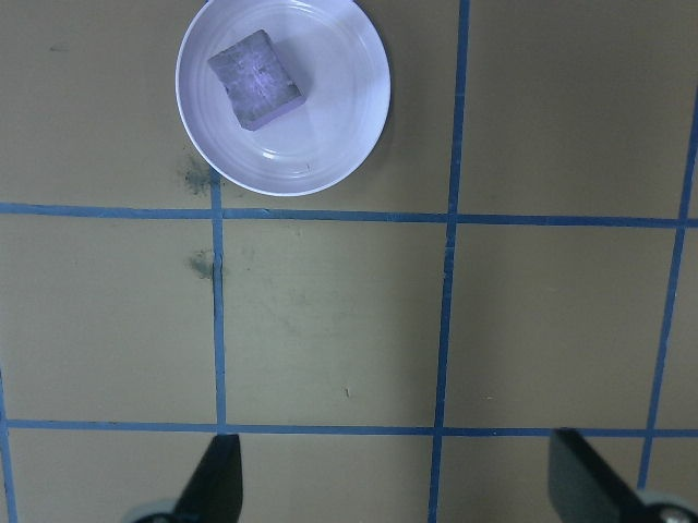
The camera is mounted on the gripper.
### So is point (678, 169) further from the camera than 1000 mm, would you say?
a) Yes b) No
b

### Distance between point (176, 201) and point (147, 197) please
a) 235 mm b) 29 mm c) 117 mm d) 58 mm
b

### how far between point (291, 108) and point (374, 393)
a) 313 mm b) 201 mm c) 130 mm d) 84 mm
a

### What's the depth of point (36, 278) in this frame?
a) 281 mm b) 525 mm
b

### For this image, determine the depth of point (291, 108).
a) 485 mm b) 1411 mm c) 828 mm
a

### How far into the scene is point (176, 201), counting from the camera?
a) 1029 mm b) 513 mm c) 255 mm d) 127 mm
b

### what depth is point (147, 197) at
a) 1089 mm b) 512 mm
b

